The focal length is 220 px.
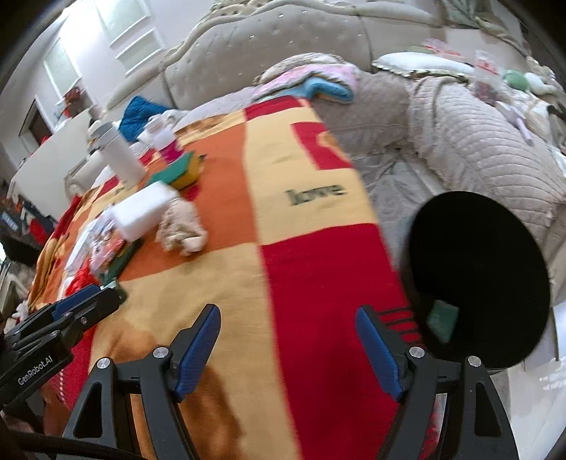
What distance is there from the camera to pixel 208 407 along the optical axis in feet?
0.399

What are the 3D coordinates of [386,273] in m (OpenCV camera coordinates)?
(0.078, 0.017, 0.154)

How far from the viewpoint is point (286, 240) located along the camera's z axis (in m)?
0.187

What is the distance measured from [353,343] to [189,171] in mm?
288

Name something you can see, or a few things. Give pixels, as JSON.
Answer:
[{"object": "black bin", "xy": [478, 280]}]

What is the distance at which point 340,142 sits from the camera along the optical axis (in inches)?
37.34

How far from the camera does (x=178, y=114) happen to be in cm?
107.4

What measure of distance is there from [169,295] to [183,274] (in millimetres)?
25

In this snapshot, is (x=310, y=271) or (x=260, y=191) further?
(x=260, y=191)

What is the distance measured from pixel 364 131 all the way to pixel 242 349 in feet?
3.541

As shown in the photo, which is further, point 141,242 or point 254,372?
point 141,242

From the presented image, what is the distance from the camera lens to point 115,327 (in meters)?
0.186

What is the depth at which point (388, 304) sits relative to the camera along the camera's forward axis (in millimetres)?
139

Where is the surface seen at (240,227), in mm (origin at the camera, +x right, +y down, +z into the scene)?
(-44, -23, 210)

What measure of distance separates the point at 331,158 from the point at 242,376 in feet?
0.804

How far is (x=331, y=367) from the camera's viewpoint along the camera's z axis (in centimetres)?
12.1

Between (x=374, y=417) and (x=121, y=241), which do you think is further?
(x=121, y=241)

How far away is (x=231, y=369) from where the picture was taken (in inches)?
5.32
